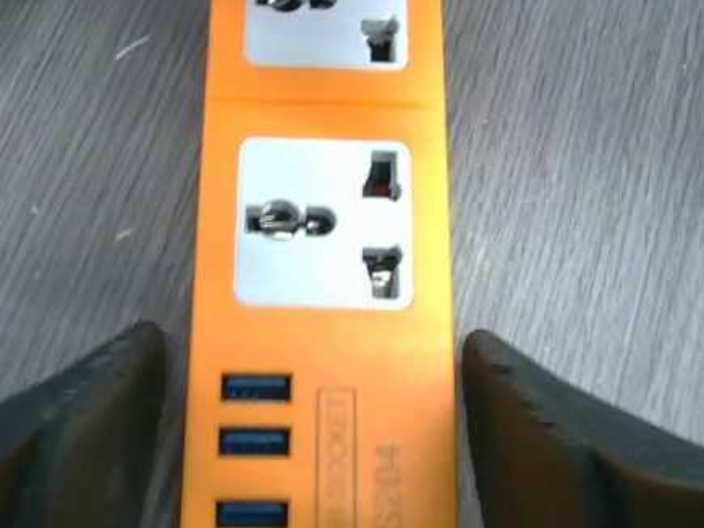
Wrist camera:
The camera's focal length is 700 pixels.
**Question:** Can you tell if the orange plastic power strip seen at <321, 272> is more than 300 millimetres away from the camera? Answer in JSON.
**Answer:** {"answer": false}

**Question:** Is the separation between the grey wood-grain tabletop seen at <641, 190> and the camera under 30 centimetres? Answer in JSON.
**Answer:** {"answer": true}

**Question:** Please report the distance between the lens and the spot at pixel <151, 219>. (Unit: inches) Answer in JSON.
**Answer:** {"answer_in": 6.4}

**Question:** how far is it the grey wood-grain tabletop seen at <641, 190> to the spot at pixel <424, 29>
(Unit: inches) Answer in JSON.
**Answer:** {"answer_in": 2.8}

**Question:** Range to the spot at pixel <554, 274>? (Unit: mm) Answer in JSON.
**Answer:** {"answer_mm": 168}

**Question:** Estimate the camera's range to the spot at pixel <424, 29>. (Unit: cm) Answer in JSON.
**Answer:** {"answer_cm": 14.4}

